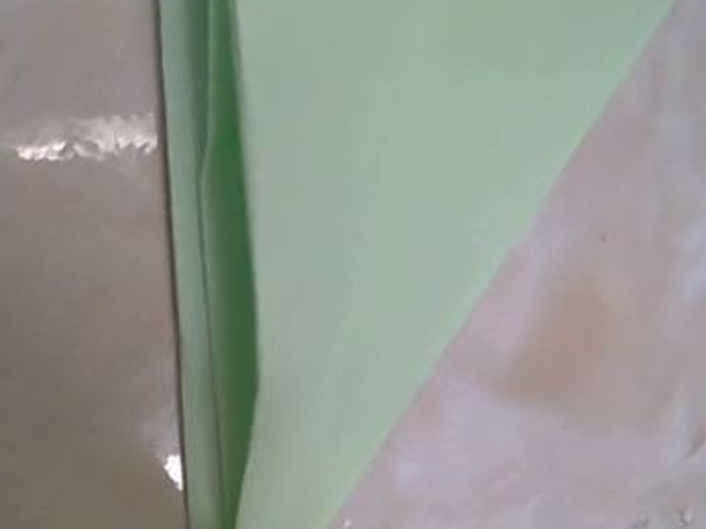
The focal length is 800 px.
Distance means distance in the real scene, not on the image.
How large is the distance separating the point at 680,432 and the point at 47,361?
12.2 centimetres

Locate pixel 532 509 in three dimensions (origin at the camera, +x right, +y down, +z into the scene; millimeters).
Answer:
(28, 39, 128)

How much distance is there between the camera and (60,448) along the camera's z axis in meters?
0.076

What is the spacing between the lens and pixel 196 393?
0.086 m

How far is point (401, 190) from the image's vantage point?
0.340ft

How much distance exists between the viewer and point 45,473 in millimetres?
75

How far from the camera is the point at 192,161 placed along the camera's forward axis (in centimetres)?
8.3

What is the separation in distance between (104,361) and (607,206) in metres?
0.085

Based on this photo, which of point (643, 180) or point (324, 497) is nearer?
point (324, 497)

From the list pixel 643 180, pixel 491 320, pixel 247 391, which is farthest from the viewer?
pixel 643 180

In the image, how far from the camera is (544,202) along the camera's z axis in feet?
0.398

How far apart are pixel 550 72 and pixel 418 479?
0.060 metres

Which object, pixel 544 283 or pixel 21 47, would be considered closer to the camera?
pixel 21 47

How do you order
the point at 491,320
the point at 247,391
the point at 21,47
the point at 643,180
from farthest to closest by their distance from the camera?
the point at 643,180 → the point at 491,320 → the point at 247,391 → the point at 21,47

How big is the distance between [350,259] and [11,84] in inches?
1.78

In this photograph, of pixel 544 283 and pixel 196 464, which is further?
pixel 544 283

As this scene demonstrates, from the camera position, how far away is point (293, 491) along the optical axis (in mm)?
97

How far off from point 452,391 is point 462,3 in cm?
5.1

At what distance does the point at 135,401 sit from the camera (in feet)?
0.266

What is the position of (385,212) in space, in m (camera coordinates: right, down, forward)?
(0.004, -0.006, 0.102)

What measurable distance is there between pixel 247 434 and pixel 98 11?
48 mm

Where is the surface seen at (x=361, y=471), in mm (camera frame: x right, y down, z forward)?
(1, 27, 104)

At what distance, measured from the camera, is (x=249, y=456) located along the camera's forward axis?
9.2cm
